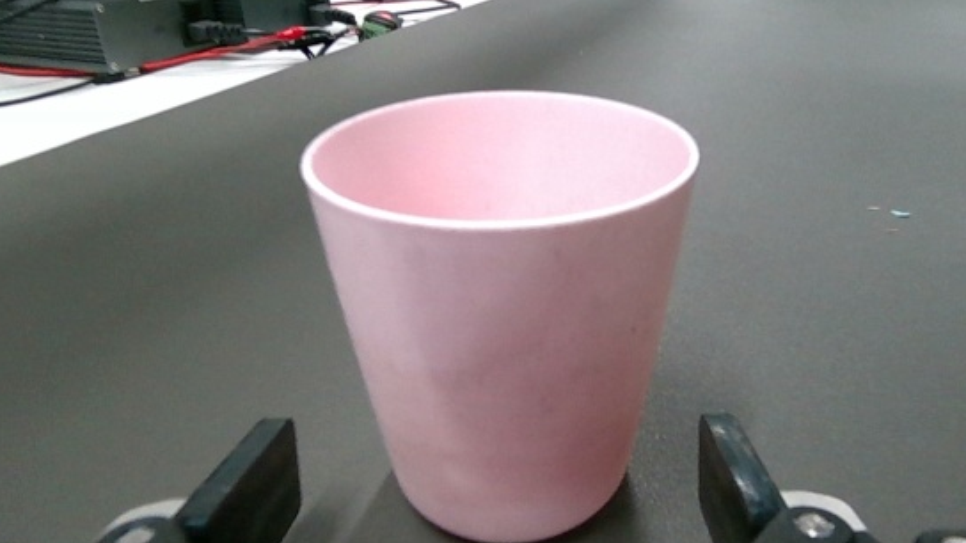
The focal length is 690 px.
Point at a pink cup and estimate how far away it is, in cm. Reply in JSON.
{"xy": [501, 226], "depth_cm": 10.0}
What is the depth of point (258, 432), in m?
0.142
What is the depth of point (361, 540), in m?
0.149
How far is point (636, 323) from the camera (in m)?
0.123
